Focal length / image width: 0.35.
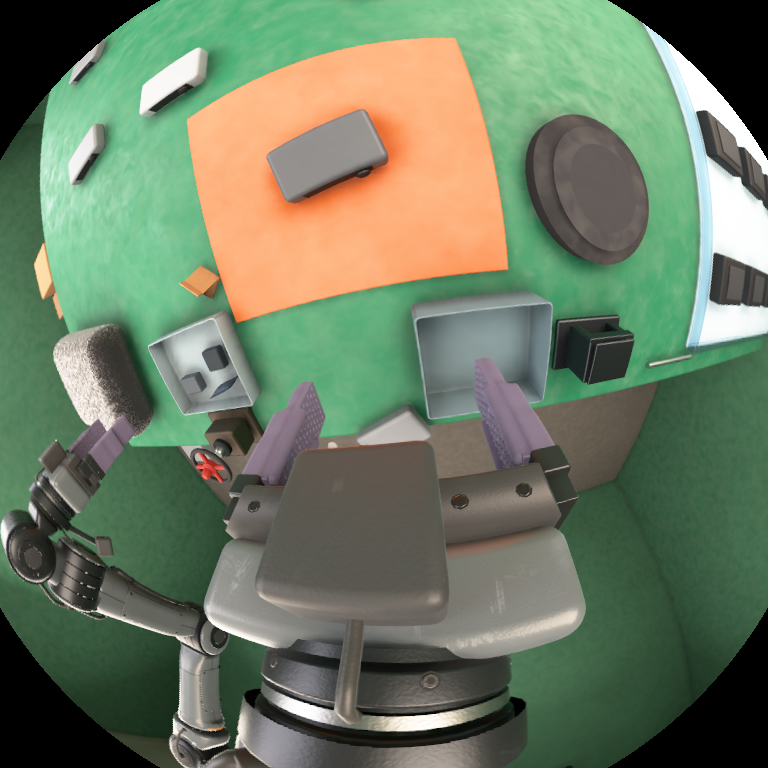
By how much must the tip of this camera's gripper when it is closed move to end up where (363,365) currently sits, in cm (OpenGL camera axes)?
(-4.2, 3.5, -30.0)

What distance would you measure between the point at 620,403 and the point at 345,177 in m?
2.119

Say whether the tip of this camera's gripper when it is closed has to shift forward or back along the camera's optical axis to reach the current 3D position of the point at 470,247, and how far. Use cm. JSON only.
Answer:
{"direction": "forward", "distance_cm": 18.2}

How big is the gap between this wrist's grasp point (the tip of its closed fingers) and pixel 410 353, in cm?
29.2

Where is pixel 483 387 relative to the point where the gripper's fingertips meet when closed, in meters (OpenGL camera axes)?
(0.041, 0.002, 0.035)

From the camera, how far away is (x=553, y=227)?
0.948 feet

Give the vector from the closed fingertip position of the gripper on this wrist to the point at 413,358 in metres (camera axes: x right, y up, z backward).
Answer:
(0.043, 0.046, -0.289)

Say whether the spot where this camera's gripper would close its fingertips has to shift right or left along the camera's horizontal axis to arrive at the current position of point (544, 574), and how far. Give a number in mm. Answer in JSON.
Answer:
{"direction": "right", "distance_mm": 28}

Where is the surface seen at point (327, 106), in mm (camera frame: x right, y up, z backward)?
(-80, 395, -228)

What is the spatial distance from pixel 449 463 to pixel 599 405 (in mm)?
1139

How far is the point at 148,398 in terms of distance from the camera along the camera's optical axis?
0.512m

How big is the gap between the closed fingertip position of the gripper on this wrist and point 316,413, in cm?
4.9

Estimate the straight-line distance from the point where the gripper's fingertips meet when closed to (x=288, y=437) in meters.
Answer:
0.069

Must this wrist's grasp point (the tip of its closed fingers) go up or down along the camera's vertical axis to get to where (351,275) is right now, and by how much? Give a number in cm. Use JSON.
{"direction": "up", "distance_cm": 16.4}

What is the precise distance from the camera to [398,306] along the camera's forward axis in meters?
0.401

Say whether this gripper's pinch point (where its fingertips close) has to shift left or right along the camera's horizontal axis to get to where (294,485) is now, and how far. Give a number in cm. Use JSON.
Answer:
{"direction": "left", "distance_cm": 2.5}

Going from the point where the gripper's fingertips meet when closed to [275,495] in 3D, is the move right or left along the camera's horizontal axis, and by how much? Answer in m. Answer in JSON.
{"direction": "left", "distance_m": 0.040}

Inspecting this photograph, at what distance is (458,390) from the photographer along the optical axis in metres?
0.467

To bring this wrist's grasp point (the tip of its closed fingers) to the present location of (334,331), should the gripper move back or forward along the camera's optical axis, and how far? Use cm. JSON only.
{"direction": "forward", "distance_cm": 26.9}

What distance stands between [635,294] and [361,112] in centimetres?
56.5
